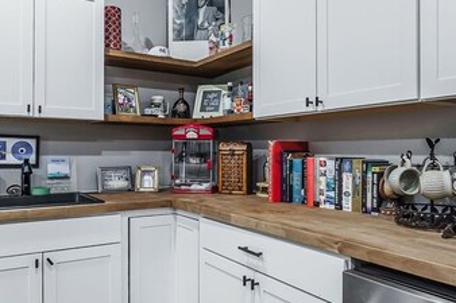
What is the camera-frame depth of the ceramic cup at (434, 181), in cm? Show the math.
Edges: (434, 156), (434, 200)
Real size across the line of sight ≈ 16.7 cm
Size in the image = 200 − 156 = 44 px
Focal length ≈ 390 px
Distance from the camera = focal length × real size ÷ size in the image = 390 × 16.7 ÷ 44 = 148.0 cm
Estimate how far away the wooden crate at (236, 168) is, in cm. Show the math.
Edges: (234, 141), (234, 194)
Real size across the line of sight ≈ 34.6 cm
Size in the image = 194 − 141 = 53 px
Distance from the camera = focal length × real size ÷ size in the image = 390 × 34.6 ÷ 53 = 254.6 cm
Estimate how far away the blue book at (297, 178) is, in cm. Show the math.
Edges: (298, 157), (297, 203)
Real size across the line of sight ≈ 25.4 cm
Size in the image = √((298 − 297)² + (203 − 157)²) = 46 px
Distance from the camera = focal length × real size ÷ size in the image = 390 × 25.4 ÷ 46 = 215.3 cm
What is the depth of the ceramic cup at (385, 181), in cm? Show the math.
Edges: (390, 164), (390, 199)
Real size across the line of sight ≈ 15.2 cm
Size in the image = 199 − 164 = 35 px
Distance from the camera = focal length × real size ÷ size in the image = 390 × 15.2 ÷ 35 = 169.4 cm
